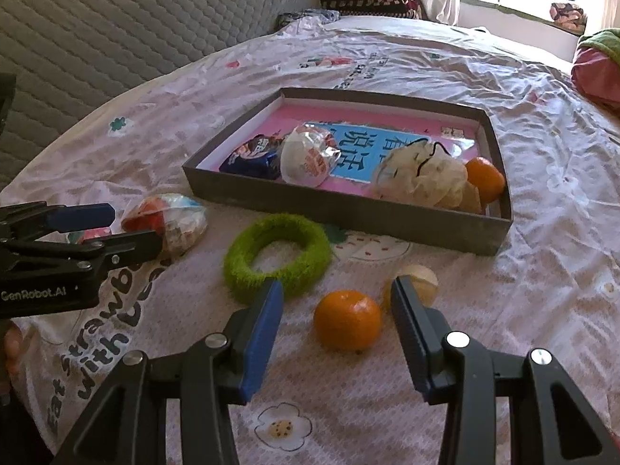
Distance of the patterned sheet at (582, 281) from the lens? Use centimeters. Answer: 17.4
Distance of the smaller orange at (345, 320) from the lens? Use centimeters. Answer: 14.6
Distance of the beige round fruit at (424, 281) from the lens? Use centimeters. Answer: 15.9
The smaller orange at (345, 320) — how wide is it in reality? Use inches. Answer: 1.5
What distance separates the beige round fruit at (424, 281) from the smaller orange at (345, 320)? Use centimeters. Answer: 5.1
